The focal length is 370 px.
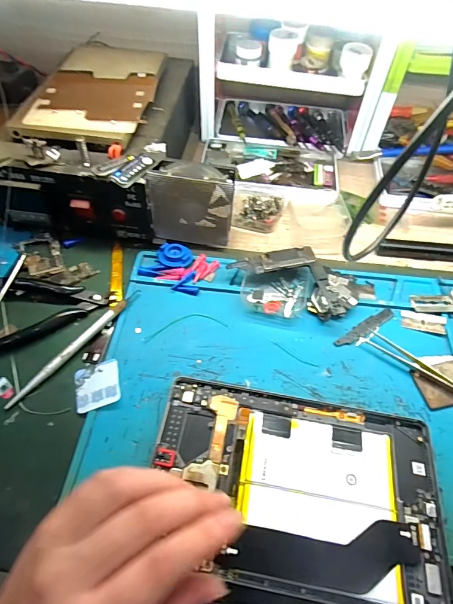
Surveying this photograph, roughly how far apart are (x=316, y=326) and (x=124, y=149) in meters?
0.245

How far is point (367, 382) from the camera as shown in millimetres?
317

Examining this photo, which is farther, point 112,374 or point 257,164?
point 257,164

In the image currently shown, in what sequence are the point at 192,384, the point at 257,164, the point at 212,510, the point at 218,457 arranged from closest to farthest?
1. the point at 212,510
2. the point at 218,457
3. the point at 192,384
4. the point at 257,164

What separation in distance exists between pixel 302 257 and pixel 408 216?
180mm

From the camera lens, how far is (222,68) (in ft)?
1.437

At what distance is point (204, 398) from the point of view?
0.979 feet

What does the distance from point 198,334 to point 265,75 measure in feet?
1.092

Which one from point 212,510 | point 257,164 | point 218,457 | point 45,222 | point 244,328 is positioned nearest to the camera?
point 212,510

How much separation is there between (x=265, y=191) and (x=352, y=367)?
240 mm

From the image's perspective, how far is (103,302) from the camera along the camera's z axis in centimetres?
35.3

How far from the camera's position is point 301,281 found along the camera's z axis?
370mm

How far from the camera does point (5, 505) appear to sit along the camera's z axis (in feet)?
0.848

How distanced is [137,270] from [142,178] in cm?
9.1

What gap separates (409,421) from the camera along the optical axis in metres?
0.294

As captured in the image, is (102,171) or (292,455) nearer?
(292,455)

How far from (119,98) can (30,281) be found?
0.662 ft

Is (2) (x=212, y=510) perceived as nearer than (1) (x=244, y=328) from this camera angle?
Yes

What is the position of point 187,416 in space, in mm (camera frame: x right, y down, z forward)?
(-31, 91, 292)

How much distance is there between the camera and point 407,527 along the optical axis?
0.251 m

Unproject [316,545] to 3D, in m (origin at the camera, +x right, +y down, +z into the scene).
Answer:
(0.060, 0.162, 0.244)

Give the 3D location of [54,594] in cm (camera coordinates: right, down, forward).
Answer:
(-7.7, 13.1, 16.5)

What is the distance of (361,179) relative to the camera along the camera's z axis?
0.482 m
